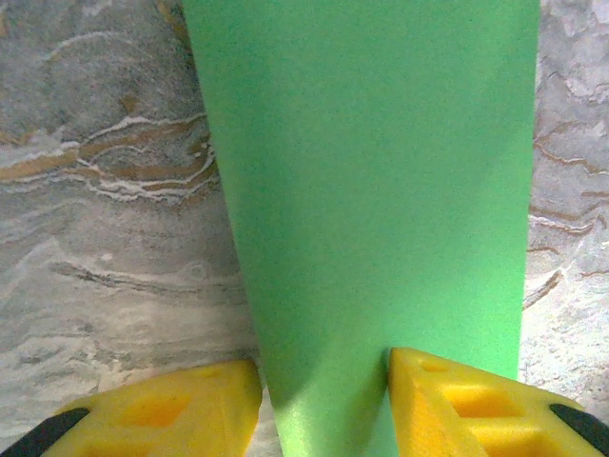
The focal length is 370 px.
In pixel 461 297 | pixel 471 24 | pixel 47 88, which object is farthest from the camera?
pixel 461 297

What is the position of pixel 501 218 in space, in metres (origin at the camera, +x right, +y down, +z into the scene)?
(0.056, -0.003, 0.107)

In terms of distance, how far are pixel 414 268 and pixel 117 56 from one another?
0.080m

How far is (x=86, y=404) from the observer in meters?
0.065

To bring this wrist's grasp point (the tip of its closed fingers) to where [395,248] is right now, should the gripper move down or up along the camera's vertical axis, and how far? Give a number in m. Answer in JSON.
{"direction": "up", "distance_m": 0.030}

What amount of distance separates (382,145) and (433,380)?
0.166ft

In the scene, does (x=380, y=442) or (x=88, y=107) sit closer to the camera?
(x=88, y=107)

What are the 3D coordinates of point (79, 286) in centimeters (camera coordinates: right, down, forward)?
(-4.3, 1.1, 7.0)

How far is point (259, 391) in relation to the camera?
91 mm

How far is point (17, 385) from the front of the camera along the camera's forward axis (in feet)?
0.230

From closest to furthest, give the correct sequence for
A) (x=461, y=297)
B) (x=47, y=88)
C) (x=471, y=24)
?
(x=47, y=88) → (x=471, y=24) → (x=461, y=297)

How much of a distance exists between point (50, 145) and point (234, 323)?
0.050m

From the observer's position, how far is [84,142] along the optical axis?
0.210ft

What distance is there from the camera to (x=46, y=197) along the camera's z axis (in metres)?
0.064

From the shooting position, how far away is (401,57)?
8.1cm

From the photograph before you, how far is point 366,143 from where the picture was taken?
83 millimetres

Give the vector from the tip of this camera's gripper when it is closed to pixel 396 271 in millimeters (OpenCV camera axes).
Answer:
(21, -24, 2)

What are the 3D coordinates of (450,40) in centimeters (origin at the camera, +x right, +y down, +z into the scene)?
(3.3, -4.3, 8.5)

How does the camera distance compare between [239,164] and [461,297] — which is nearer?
[239,164]

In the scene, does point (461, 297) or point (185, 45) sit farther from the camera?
point (461, 297)

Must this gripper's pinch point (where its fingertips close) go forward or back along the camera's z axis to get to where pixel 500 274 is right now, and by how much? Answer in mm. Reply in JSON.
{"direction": "forward", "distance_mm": 20}

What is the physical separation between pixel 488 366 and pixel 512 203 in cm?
5.4

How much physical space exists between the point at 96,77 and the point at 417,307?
0.089m

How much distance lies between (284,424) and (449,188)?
7.3 centimetres

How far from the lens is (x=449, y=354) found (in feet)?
0.363

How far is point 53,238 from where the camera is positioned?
0.066m

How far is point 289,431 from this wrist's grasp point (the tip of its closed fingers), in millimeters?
18
